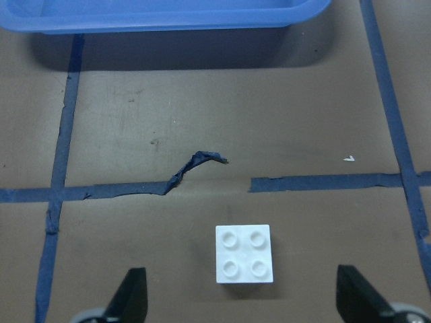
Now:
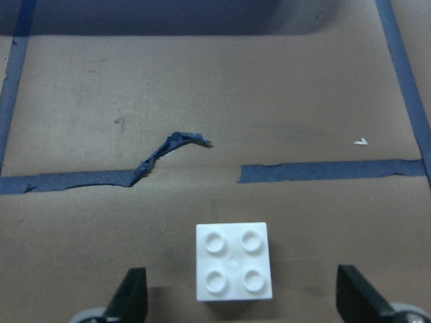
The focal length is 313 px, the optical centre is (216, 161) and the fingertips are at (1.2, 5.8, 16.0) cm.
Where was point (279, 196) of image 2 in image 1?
[281, 203]
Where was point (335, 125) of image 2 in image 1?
[328, 144]
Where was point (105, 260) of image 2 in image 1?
[146, 252]
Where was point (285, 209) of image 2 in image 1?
[285, 214]
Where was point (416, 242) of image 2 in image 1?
[392, 241]
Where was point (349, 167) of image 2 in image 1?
[338, 180]
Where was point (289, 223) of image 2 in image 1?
[288, 225]
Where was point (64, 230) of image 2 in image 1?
[114, 229]
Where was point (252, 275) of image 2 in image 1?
[258, 265]
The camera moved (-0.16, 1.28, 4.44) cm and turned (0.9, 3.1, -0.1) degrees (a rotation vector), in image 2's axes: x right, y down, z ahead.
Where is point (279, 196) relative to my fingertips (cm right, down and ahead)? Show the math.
In image 1: (281, 203)
Lens distortion: small
Without the rotation = (281, 203) rotated by (-0.9, -3.1, 0.1) degrees = (264, 208)
Disparity in x = 264 - 279 = -15 px
Pixels from centre = 264 - 216 = 48 px
Depth = (focal length × move right - pixels from centre × move ahead) / disparity = (313 × (-0.16) - 48 × 4.44) / (-15) = (-50.08 - 213.12) / (-15) = -263.2 / (-15) = 17.5 cm
Right of the camera = (x - centre x) × depth / focal length = (279 - 216) × 17.5 / 313 = 3.5 cm
Down from the camera = (y - centre y) × depth / focal length = (196 - 161) × 17.5 / 313 = 2.0 cm
From the fingertips = (right, down, depth) - fingertips = (3.5, 2.0, 17.5) - (1.2, 5.8, 16.0) = (2.3, -3.8, 1.5) cm
Between the fingers? no
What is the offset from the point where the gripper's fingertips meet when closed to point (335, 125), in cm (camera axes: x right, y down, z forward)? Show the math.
In image 1: (328, 144)
Lens distortion: small
Without the rotation = (328, 144) rotated by (-0.9, -3.1, 0.1) degrees = (309, 149)
Disparity in x = 309 - 335 = -26 px
Pixels from centre = 309 - 216 = 93 px
Depth = (focal length × move right - pixels from centre × move ahead) / disparity = (313 × (-0.16) - 93 × 4.44) / (-26) = (-50.08 - 412.92) / (-26) = -463 / (-26) = 17.8 cm
Right of the camera = (x - centre x) × depth / focal length = (335 - 216) × 17.8 / 313 = 6.8 cm
Down from the camera = (y - centre y) × depth / focal length = (125 - 161) × 17.8 / 313 = -2.0 cm
From the fingertips = (right, down, depth) - fingertips = (6.8, -2.0, 17.8) - (1.2, 5.8, 16.0) = (5.6, -7.8, 1.8) cm
Between the fingers? no
